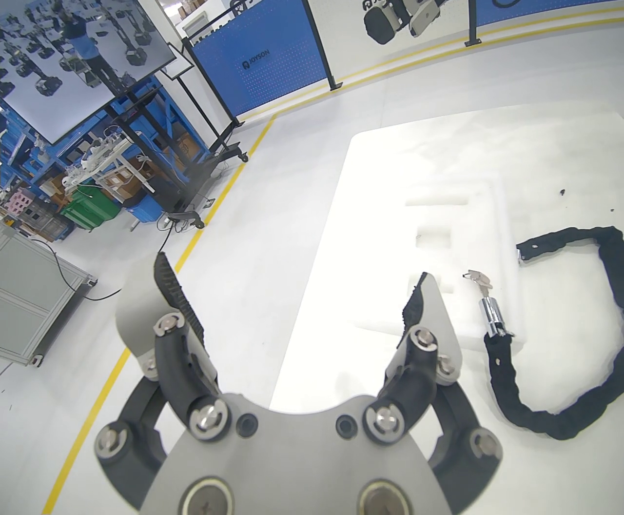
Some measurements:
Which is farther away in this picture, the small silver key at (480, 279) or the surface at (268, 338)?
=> The surface at (268, 338)
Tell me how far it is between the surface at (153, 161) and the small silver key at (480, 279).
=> About 8.6 ft
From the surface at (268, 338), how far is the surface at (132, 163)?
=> About 7.8 ft
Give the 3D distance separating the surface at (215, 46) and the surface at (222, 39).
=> About 0.5 ft
